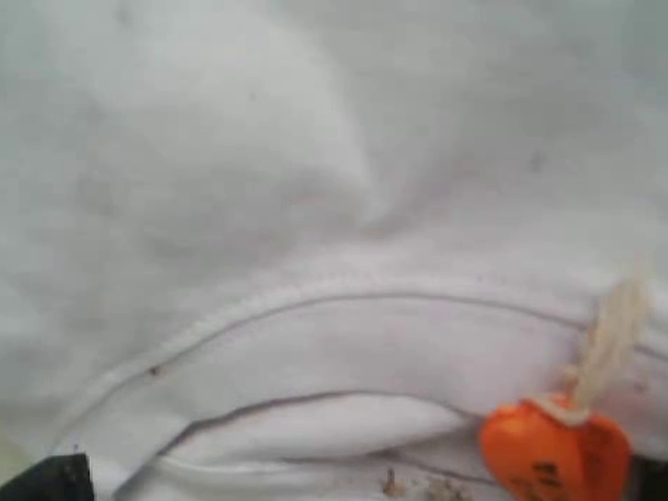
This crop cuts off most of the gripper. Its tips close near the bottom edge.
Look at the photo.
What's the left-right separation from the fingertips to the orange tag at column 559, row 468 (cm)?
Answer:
Right: 2.9 centimeters
